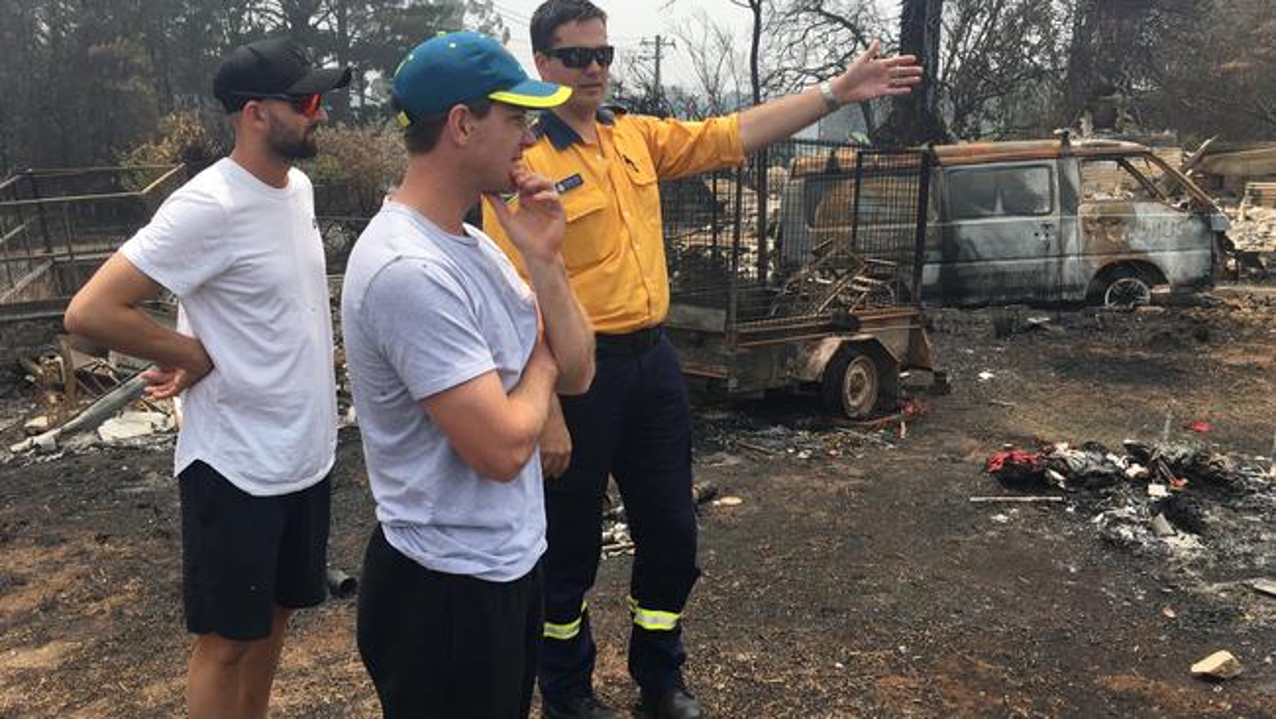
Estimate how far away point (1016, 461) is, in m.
5.637
